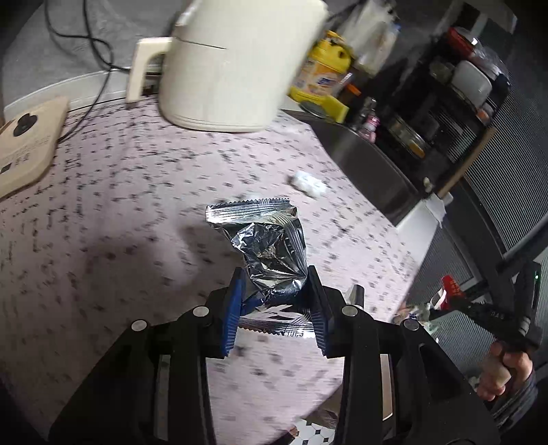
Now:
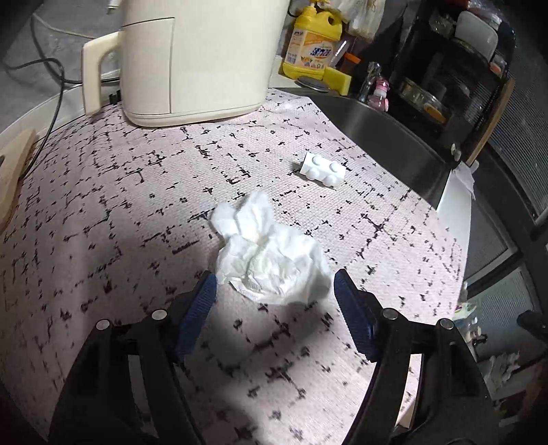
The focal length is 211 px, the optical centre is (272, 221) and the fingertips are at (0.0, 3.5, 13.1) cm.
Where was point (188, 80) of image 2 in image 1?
[221, 97]
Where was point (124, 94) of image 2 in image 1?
[164, 93]
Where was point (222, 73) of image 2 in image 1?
[249, 98]
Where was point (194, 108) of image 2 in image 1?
[221, 120]
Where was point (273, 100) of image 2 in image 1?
[280, 122]
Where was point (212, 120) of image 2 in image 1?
[232, 132]
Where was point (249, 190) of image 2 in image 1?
[256, 190]
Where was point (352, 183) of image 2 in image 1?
[329, 197]
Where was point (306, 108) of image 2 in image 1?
[304, 133]
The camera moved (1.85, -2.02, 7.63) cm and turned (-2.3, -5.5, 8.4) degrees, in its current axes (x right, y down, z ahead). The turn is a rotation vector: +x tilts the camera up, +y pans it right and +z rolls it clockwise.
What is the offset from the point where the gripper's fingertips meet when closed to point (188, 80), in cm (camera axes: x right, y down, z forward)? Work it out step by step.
In image 1: (221, 97)
Lens distortion: too large to triangulate
Estimated depth ≈ 16.5 cm
Right of the camera ≈ -8.5 cm
Down from the camera ≈ -14.2 cm
Offset = (right, down, depth) - fingertips = (-8.5, -14.2, 16.5) - (0.0, 3.5, 13.1) = (-8.5, -17.7, 3.4) cm
Would closing now pinch that exact spot? no
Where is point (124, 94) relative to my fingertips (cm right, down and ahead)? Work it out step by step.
In image 1: (164, 93)
Lens distortion: too large to triangulate
Estimated depth ≈ 17.1 cm
Right of the camera ≈ -17.9 cm
Down from the camera ≈ -15.3 cm
Offset = (right, down, depth) - fingertips = (-17.9, -15.3, 17.1) - (0.0, 3.5, 13.1) = (-17.9, -18.8, 4.0) cm
Would closing now pinch that exact spot? no
